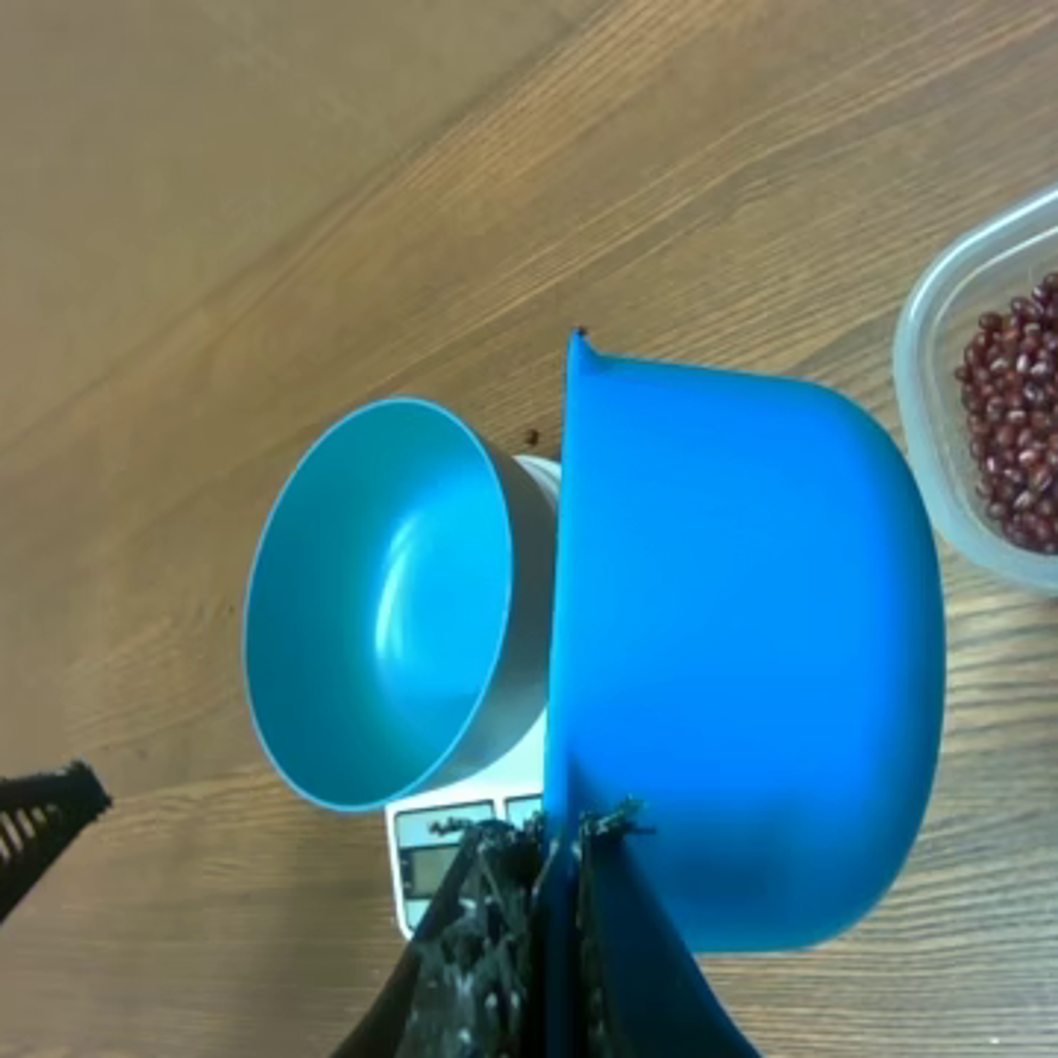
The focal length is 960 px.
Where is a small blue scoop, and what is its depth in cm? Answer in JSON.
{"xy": [745, 715], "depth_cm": 9.7}
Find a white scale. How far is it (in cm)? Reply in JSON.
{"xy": [498, 794], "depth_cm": 42.4}
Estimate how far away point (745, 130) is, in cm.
44.4
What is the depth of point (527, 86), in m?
0.551
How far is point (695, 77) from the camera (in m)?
0.471
